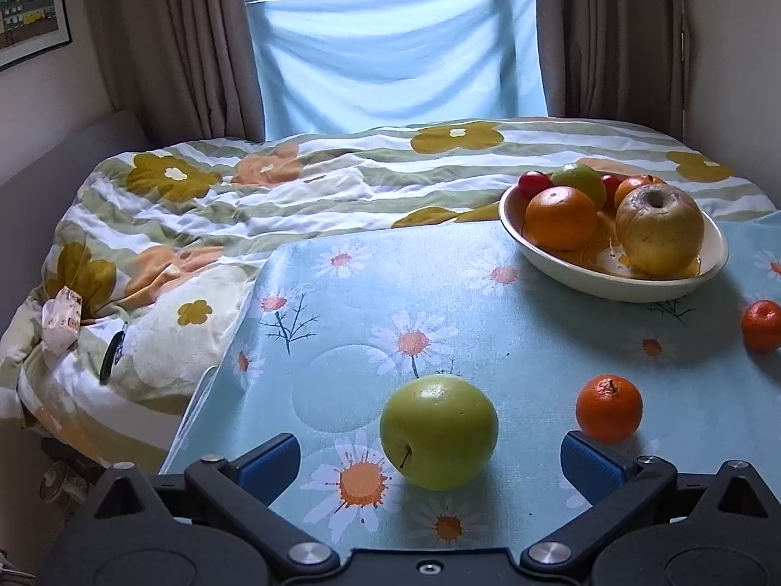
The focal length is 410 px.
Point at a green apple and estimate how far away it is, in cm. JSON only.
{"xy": [439, 433], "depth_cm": 17.1}
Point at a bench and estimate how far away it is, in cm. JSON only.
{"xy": [337, 315], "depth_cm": 30.5}
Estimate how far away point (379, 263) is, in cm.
34.7
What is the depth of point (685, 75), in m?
1.027
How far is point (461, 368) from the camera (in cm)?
25.5
